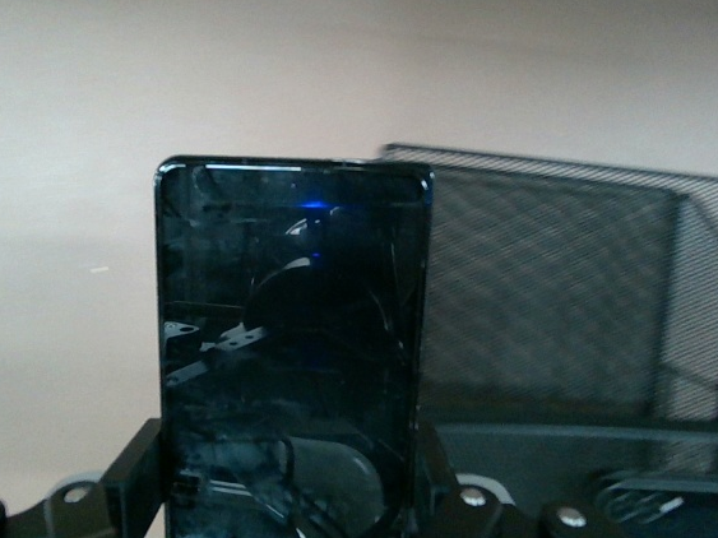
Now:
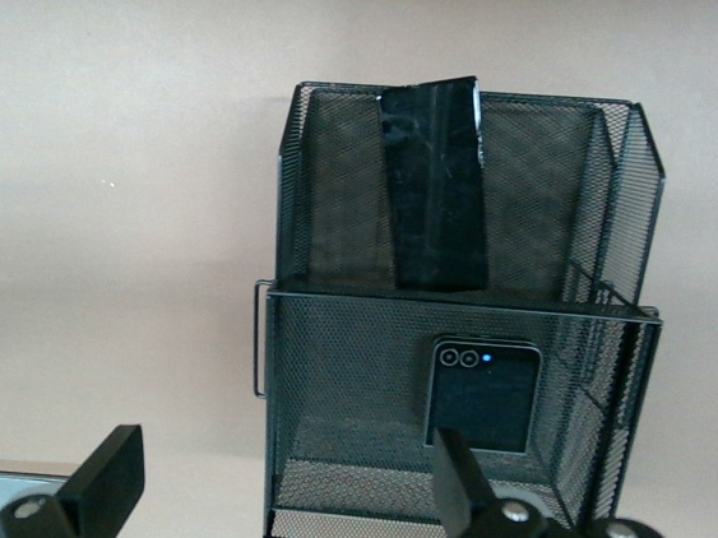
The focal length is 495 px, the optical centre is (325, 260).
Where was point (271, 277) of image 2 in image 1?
hidden
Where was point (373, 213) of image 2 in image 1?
[438, 308]
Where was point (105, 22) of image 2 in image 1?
[114, 68]
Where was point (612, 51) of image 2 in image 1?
[688, 135]
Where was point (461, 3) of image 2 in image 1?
[535, 77]
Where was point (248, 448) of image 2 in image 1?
out of view
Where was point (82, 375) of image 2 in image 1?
out of view
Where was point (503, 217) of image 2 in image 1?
[585, 312]
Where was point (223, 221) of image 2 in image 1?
hidden
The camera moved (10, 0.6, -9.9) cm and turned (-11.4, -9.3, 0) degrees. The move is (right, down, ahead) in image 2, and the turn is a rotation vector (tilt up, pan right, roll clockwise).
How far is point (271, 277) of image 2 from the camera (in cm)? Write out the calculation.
Same point in image 1: hidden, so can't triangulate
Estimated depth ≈ 47.3 cm
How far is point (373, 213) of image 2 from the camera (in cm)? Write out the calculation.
Same point in image 1: (438, 308)
Lens distortion: small
With the camera's turn undone = (438, 308) rotated by (11.4, 9.3, 0) degrees = (527, 209)
Parallax in x = 527 - 373 = 154 px
Pixels from centre = 527 - 325 = 202 px
Depth = (focal length × move right - pixels from centre × move ahead) / parallax = (495 × 10 - 202 × (-9.9)) / 154 = (4950 - (-1999.8)) / 154 = 6949.8 / 154 = 45.1 cm
